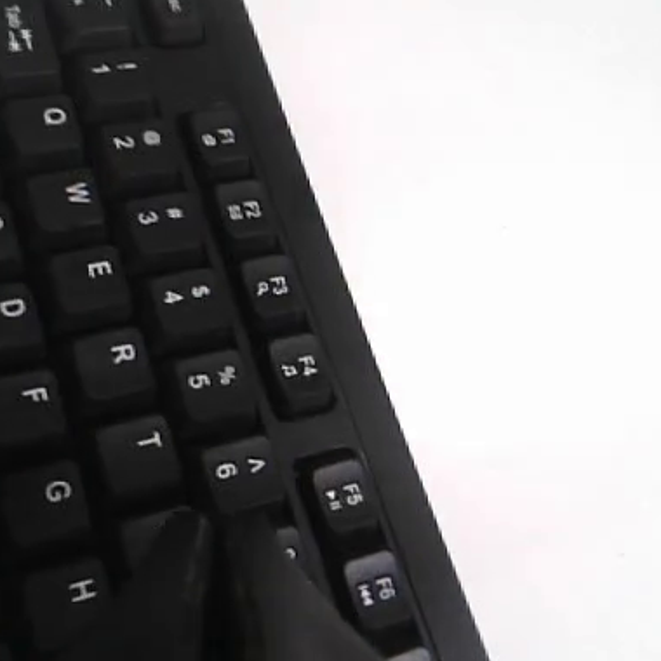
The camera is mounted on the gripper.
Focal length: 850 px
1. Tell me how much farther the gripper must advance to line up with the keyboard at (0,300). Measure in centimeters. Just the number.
6.5
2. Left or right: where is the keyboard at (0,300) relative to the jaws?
left
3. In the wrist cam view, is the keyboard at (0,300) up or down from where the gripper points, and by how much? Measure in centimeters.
up by 2.9
